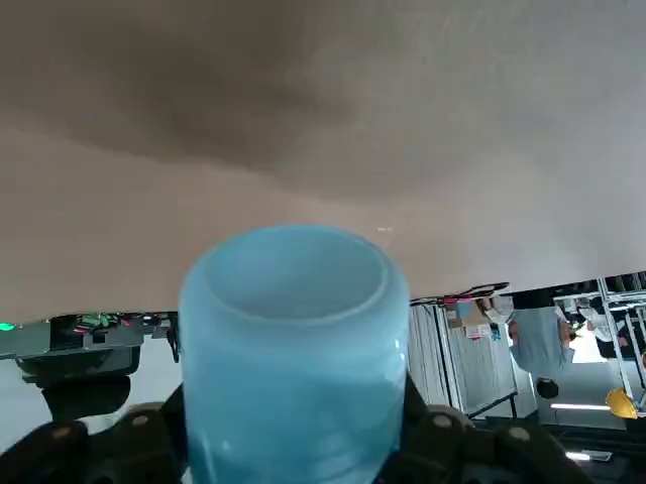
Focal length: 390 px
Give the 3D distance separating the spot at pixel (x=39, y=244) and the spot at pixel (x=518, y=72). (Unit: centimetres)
25.0 centimetres
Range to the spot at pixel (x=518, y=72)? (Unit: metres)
0.111 metres
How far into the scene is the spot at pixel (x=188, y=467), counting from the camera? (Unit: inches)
4.4 inches
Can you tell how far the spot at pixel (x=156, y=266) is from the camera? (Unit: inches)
12.3 inches
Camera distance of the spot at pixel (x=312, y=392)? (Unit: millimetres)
88 millimetres
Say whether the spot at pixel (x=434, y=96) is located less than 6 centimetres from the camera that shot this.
No
